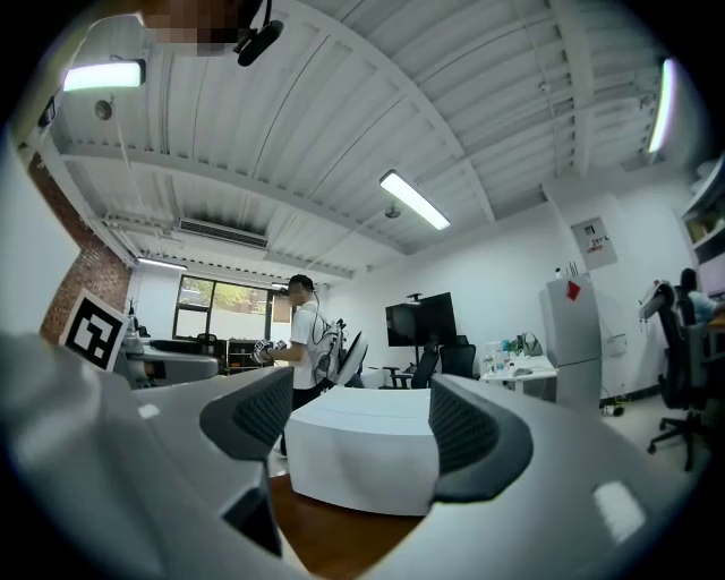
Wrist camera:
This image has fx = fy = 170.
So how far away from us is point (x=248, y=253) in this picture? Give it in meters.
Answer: Somewhere near 3.28 m.
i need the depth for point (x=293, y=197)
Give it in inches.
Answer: Maybe 91 in.
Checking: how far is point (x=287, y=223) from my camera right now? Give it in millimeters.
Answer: Depth: 2919 mm.
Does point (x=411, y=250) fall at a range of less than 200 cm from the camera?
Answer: no
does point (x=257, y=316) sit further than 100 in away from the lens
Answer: yes
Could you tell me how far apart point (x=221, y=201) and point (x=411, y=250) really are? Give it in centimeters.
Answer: Estimated: 388 cm.
